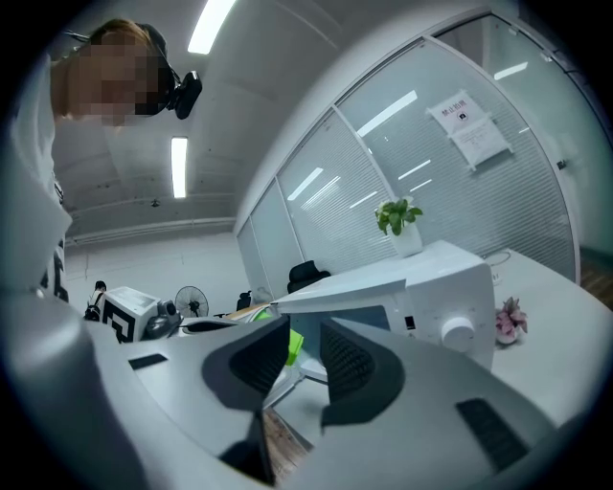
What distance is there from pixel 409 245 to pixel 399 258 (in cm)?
5.1

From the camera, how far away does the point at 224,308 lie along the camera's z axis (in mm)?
2740

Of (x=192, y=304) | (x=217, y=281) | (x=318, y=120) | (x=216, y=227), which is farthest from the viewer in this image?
(x=216, y=227)

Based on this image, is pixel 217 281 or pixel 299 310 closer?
pixel 299 310

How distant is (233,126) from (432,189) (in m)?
2.917

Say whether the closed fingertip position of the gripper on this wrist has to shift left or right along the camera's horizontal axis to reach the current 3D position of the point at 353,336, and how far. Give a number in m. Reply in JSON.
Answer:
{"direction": "right", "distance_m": 0.032}

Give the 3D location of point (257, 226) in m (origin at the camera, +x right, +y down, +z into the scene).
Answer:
(-0.925, -0.359, 2.435)

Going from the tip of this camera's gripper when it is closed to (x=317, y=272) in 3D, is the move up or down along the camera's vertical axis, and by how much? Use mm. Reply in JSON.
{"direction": "down", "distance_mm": 189}

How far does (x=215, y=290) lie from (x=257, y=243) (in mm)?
1538

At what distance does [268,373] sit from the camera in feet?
0.222

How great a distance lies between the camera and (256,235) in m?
2.498

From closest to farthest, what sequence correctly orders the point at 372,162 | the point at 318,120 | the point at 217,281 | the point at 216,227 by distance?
1. the point at 372,162
2. the point at 318,120
3. the point at 217,281
4. the point at 216,227

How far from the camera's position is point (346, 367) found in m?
0.070

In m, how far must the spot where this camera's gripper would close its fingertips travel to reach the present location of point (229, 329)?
0.053

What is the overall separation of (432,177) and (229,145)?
310.0 cm

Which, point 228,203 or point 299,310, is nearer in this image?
point 299,310

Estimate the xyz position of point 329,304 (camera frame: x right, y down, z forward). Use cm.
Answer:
(3.7, 11.1, 26.3)

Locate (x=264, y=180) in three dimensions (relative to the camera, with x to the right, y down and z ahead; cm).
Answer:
(-68.8, -101.7, 203.8)

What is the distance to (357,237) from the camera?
3.733 ft

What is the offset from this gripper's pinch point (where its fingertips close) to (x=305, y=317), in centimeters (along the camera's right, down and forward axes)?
(-0.7, 15.4, 29.2)

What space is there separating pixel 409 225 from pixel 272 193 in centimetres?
196.9

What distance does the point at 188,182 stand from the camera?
7.965 feet

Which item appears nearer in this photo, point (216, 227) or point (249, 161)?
point (249, 161)

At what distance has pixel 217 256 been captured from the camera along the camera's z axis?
9.991ft

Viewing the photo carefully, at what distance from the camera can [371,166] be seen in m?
0.961

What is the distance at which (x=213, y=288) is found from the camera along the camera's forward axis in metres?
2.762

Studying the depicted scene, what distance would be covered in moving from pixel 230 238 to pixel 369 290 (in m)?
3.759
